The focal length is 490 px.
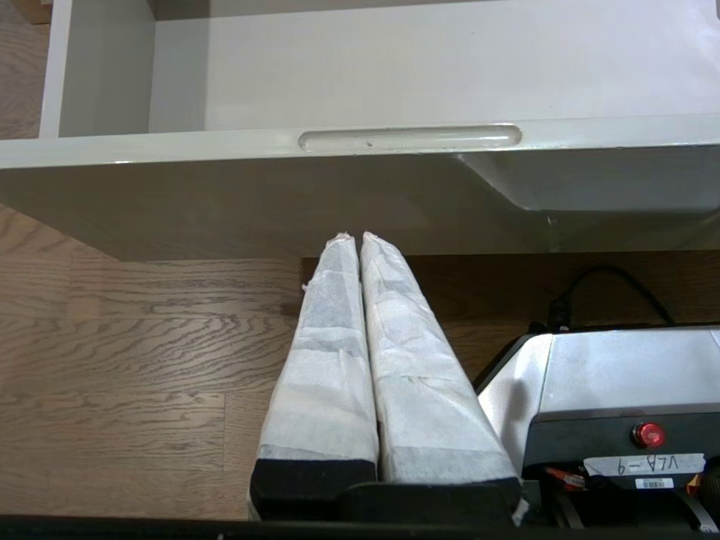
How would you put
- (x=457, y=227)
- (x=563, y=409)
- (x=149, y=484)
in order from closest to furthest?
(x=457, y=227) → (x=563, y=409) → (x=149, y=484)

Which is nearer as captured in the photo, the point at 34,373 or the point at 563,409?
the point at 563,409

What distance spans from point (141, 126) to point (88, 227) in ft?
0.525

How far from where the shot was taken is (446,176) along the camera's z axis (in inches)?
12.04

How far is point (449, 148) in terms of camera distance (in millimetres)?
277

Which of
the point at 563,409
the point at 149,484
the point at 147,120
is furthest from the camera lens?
the point at 149,484

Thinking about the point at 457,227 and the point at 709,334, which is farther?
the point at 709,334

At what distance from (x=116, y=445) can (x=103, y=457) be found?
0.028 m

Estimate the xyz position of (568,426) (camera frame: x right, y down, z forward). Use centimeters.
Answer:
(24.2, 18.3, 59.0)

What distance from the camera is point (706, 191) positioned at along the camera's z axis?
1.135ft

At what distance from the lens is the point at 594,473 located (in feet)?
1.917

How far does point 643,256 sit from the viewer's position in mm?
887

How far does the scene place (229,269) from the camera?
85.5 cm

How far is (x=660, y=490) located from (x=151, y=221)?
62.5cm

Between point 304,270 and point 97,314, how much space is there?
379 millimetres

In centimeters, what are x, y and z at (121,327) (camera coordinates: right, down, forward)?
(-42.3, 10.1, 82.0)

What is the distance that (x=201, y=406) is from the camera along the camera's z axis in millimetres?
800

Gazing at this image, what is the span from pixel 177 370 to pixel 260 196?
58.9cm

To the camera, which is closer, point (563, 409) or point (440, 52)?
point (440, 52)

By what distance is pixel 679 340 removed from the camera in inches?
24.01

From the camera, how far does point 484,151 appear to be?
0.278m

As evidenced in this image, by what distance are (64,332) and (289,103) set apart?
2.019ft

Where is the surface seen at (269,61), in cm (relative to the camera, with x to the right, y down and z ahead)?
(-9.8, -22.3, 51.5)
